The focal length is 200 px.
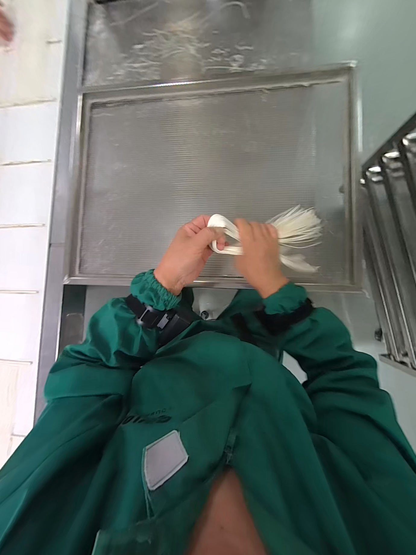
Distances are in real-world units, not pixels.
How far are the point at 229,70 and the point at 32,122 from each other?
63.5 centimetres

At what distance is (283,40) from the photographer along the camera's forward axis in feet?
1.893

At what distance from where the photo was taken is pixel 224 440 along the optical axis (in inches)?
8.10

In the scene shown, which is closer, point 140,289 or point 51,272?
point 140,289

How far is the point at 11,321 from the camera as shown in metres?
0.592

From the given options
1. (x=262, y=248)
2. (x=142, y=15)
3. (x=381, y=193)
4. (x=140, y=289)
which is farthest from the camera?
(x=381, y=193)

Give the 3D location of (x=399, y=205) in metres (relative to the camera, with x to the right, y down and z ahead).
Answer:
(0.703, -0.264, 0.736)

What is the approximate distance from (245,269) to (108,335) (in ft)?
0.868

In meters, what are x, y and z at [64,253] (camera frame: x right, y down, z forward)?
(-0.420, -0.071, 0.590)

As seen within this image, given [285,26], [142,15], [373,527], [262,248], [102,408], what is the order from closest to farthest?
1. [373,527]
2. [102,408]
3. [262,248]
4. [285,26]
5. [142,15]

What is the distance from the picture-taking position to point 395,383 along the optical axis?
1.253 m

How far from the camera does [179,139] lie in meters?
0.610

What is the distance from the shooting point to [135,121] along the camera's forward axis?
0.615 m

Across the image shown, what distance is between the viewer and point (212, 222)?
33.5cm

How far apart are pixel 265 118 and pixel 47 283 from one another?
2.588ft

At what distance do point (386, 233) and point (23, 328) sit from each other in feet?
4.388

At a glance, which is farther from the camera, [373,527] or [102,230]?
[102,230]

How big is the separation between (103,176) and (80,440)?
2.217ft

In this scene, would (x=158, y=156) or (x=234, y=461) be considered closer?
(x=234, y=461)

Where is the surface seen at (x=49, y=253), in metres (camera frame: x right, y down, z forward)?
(-0.478, -0.073, 0.606)

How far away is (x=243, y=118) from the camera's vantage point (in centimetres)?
57.8

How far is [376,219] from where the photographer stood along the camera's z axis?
0.854m

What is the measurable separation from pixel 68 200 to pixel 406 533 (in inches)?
33.54
